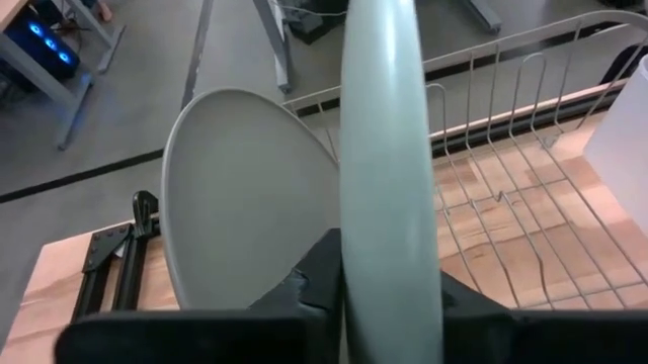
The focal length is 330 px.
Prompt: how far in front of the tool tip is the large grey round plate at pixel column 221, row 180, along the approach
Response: 9.3 centimetres

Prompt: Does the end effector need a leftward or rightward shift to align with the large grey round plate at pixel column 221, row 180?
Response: Left

